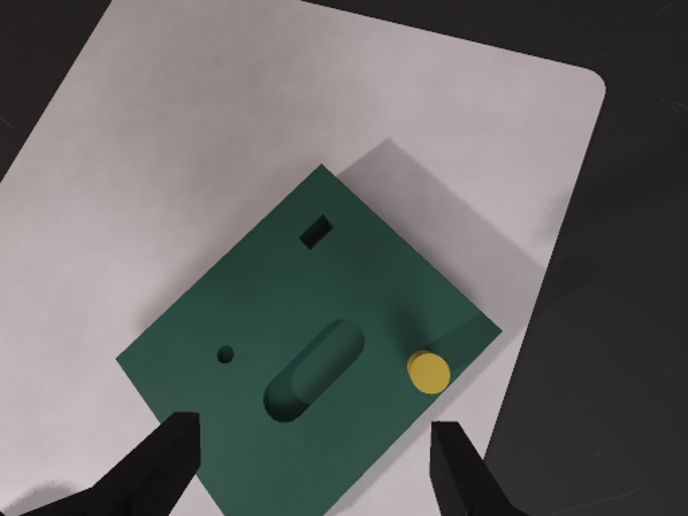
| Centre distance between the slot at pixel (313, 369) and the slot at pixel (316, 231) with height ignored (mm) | 63 |
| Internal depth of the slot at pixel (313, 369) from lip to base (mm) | 7 |
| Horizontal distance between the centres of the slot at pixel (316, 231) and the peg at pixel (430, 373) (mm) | 77 |
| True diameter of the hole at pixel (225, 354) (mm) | 8 |
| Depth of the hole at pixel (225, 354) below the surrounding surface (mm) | 5 |
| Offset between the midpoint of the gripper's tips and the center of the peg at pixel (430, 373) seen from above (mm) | 38 |
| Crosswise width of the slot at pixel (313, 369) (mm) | 19 |
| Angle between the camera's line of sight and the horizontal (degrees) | 76 |
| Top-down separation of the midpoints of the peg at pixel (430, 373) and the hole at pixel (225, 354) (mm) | 89 |
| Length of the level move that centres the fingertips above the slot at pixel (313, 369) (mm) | 18 |
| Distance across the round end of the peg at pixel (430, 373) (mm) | 14 |
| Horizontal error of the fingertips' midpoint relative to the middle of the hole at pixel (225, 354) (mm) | 57 |
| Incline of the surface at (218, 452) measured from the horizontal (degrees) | 0 |
